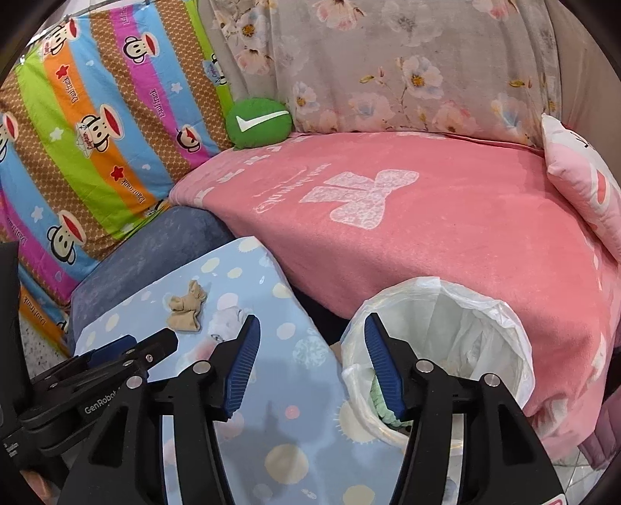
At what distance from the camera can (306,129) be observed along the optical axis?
3.681 feet

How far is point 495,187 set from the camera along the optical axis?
420 mm

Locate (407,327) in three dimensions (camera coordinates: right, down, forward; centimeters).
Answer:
(16.2, 11.4, 37.8)

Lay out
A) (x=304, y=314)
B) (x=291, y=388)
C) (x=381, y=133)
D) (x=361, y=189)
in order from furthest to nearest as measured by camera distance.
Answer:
(x=381, y=133) → (x=361, y=189) → (x=304, y=314) → (x=291, y=388)

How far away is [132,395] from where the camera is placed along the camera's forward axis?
5.6cm

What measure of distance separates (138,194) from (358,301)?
3.313 ft

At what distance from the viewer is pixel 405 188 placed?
1.637 ft

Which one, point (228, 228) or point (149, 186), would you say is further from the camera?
point (149, 186)

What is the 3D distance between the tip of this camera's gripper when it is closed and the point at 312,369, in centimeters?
19.7

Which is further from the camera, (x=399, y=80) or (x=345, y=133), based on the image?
(x=345, y=133)

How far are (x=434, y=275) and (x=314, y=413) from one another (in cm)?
25.7

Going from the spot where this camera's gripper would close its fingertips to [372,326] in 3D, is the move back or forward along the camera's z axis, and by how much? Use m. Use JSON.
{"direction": "back", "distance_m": 0.021}

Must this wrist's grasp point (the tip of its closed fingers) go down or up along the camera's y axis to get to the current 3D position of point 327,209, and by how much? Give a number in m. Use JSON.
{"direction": "up", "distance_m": 0.144}

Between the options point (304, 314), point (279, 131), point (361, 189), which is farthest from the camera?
point (279, 131)

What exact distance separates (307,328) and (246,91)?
1302 millimetres

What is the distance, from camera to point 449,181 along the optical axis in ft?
1.59

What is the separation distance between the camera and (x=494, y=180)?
44.2cm

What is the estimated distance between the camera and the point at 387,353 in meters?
0.09

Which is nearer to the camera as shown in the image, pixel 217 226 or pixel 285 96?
pixel 217 226

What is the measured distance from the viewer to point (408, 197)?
470mm

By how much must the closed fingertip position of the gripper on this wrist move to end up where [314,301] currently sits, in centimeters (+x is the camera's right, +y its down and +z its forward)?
(0.6, 6.6, 48.2)

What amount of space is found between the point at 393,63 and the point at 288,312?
35.14 inches

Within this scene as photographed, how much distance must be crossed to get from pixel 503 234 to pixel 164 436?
64.6cm

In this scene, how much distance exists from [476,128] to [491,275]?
67.5 cm

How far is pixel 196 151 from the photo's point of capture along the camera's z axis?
1.01m

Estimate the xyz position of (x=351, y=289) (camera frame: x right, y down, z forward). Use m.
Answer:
(0.079, 0.057, 0.476)

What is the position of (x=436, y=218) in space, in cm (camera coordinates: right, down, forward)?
(23.2, -8.0, 40.3)
